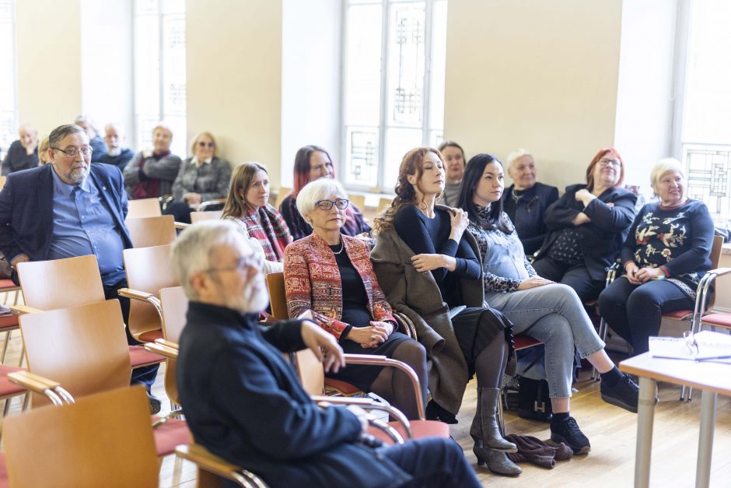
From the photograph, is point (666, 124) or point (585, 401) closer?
point (585, 401)

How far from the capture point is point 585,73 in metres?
5.52

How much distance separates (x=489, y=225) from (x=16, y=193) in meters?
2.46

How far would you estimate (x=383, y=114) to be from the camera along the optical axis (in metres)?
7.41

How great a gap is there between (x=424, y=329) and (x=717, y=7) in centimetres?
335

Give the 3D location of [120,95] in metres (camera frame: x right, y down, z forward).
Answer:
(-2.82, -1.71, 9.72)

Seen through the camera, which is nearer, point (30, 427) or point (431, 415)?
point (30, 427)

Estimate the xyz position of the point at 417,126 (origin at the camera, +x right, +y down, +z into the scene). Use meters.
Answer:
(0.45, -1.00, 7.16)

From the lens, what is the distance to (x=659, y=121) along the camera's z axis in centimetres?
571

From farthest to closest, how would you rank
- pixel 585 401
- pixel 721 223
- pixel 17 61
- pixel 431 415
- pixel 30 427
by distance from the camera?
pixel 17 61 → pixel 721 223 → pixel 585 401 → pixel 431 415 → pixel 30 427

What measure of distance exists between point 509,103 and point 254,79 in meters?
2.68

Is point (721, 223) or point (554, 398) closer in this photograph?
point (554, 398)

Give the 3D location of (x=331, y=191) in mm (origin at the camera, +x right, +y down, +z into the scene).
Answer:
(-147, -230, 3670)

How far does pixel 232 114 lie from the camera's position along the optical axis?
7867mm

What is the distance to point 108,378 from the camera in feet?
9.90

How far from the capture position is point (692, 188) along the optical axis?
18.7 feet

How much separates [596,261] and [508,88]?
1.43 meters

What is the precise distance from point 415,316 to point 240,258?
5.54 feet

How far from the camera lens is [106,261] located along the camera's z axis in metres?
4.53

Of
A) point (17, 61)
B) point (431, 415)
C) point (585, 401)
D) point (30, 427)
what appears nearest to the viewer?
point (30, 427)

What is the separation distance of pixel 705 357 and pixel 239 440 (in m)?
1.64

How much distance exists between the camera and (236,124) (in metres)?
7.84

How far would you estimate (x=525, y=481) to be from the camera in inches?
137
